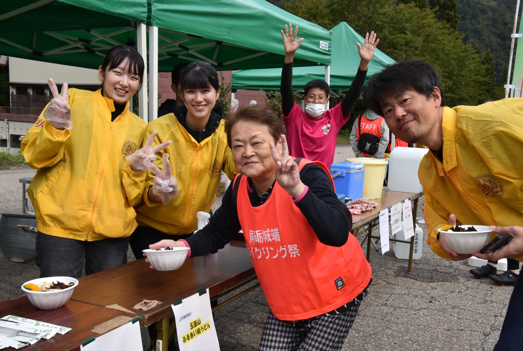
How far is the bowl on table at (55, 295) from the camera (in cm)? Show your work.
Edge pixels: (21, 288), (78, 282)
True size ≈ 21.7 cm
Size in pixels = √((78 - 21)² + (288 - 282)²) = 57 px
Focal length ≈ 390 px
Distance from the camera = focal length × true size / size in pixels = 390 × 21.7 / 57 = 148.5 cm
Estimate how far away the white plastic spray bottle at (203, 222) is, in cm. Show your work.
Edge pixels: (198, 211), (195, 232)
True size ≈ 12.4 cm
Size in pixels = √((198 - 195)² + (232 - 211)²) = 21 px
Distance from the camera = focal length × true size / size in pixels = 390 × 12.4 / 21 = 230.3 cm
